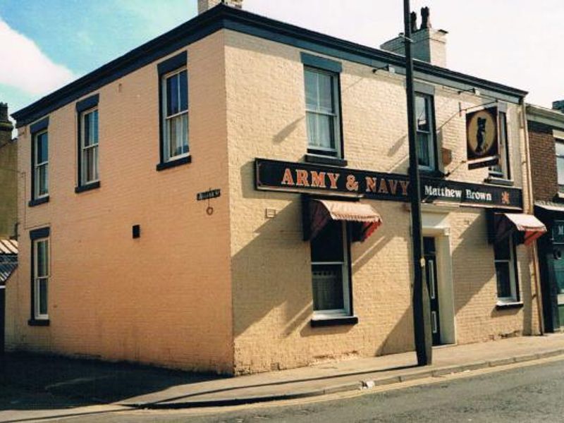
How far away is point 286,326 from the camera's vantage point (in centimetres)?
1266

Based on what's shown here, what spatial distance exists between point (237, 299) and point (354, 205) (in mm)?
3266

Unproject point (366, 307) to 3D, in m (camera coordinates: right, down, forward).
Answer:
(1.83, 2.09, 14.12)

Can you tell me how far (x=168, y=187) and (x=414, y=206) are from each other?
514cm

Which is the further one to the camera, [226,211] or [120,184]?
[120,184]

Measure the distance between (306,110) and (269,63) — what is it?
1.31 metres

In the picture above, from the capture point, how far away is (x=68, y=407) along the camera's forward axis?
32.6ft

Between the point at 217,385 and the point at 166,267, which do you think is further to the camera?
the point at 166,267

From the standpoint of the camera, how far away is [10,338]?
1892cm

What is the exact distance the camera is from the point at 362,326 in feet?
45.8

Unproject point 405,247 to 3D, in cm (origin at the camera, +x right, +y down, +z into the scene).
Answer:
(287, 85, 1516)

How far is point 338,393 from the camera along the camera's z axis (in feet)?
32.7

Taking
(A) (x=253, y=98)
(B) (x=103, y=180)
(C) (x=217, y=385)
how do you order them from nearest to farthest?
(C) (x=217, y=385) → (A) (x=253, y=98) → (B) (x=103, y=180)

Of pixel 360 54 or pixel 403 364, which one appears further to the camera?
pixel 360 54

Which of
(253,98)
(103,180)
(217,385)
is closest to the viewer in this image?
(217,385)

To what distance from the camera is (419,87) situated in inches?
636

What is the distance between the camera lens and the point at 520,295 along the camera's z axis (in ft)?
58.4

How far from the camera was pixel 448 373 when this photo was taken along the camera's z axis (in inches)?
459

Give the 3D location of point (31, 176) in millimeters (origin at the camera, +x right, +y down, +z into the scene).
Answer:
(-7188, -1001, 18609)

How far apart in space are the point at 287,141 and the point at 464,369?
221 inches

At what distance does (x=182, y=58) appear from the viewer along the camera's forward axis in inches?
535

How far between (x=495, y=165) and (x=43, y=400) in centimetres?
1155

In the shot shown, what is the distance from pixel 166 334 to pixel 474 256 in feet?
27.0
